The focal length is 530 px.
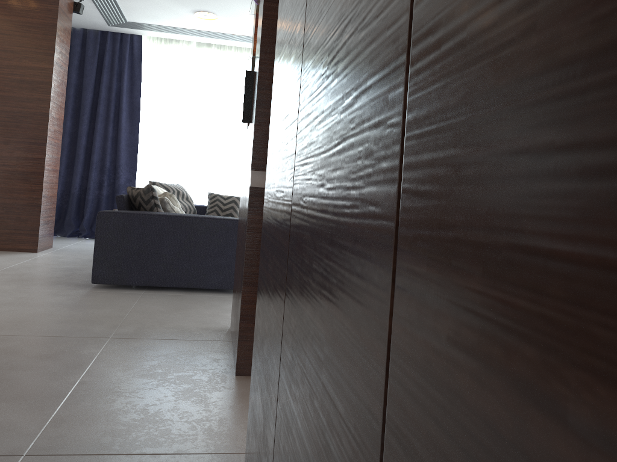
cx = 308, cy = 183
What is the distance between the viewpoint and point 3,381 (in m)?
1.75

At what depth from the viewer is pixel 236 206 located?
20.0 ft

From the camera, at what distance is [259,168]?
1.99 metres

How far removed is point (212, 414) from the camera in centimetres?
160

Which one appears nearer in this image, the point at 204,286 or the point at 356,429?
the point at 356,429

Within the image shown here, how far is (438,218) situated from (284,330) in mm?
583

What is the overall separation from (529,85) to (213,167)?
22.2ft

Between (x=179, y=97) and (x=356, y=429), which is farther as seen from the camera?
(x=179, y=97)

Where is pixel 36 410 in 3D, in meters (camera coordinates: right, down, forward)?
(-0.79, 0.66, 1.54)

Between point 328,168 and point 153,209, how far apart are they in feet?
10.6

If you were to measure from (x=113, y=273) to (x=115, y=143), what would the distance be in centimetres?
357

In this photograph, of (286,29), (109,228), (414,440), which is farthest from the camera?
(109,228)

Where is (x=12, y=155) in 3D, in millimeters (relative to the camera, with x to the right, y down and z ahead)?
(-2692, -256, 4848)

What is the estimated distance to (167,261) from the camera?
347cm

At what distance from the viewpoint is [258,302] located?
127cm

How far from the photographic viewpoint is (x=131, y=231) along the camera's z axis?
135 inches

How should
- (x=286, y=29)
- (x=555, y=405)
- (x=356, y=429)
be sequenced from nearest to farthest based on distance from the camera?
(x=555, y=405) → (x=356, y=429) → (x=286, y=29)

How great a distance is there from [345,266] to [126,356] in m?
1.88

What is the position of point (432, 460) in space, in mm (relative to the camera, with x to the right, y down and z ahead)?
(63, 140, 269)

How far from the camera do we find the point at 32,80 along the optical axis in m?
4.89

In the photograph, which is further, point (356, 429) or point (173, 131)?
point (173, 131)

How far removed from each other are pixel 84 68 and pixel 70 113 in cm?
60

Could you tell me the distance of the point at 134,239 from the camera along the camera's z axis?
3437 mm
